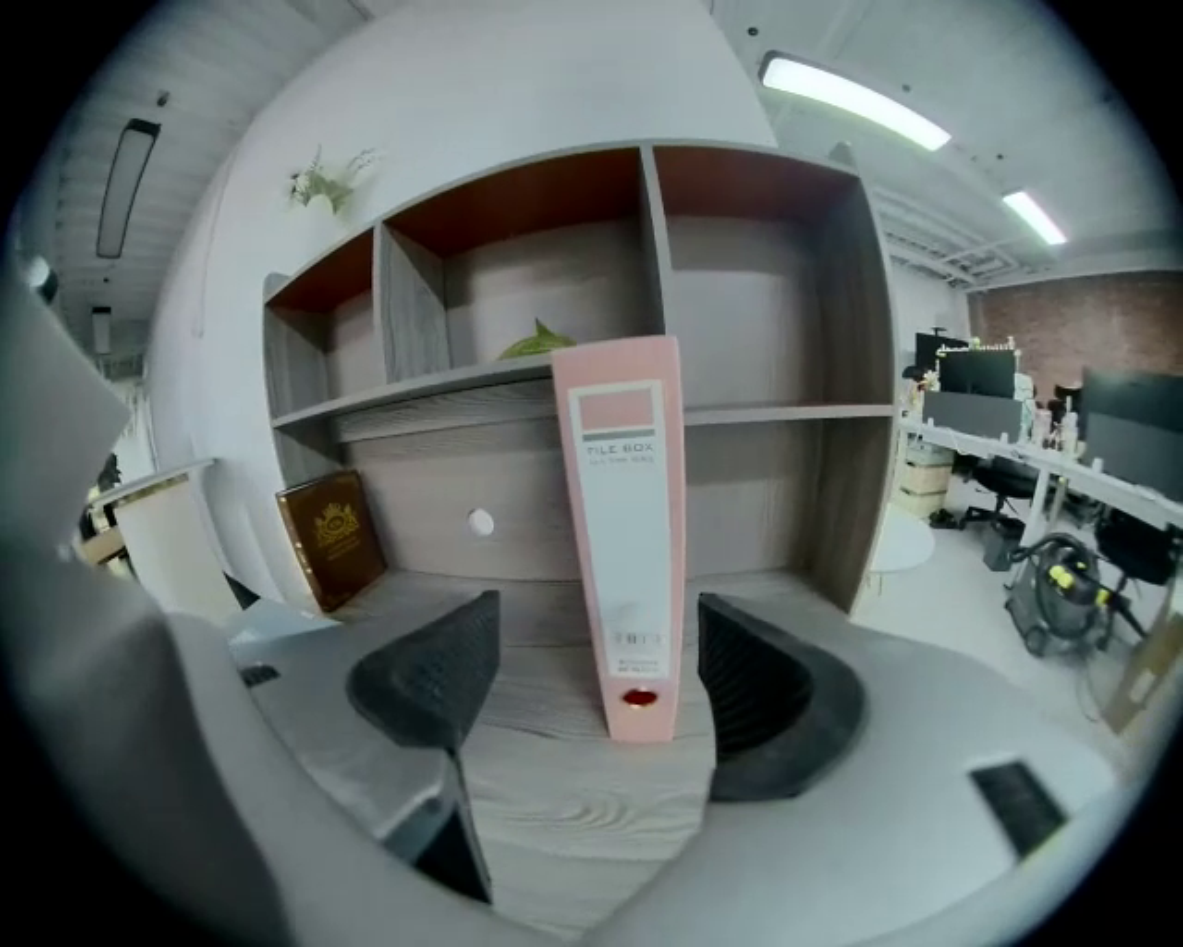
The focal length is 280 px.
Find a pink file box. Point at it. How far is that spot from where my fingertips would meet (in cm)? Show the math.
Where the fingertips would meet: at (582, 595), depth ≈ 10.7 cm
Pink file box: at (631, 535), depth ≈ 13.6 cm
Forward = object depth - fingertip depth = 13.6 - 10.7 = 2.9 cm
Right of the fingertips ≈ 2.3 cm
Down from the fingertips ≈ -1.7 cm
Straight-line distance = sqrt(forward^2 + right^2 + down^2) = sqrt(2.9^2 + 2.3^2 + (-1.7)^2) = 4.1 cm
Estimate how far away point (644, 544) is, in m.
0.14
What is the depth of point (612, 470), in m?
0.13
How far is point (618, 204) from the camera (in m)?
0.27
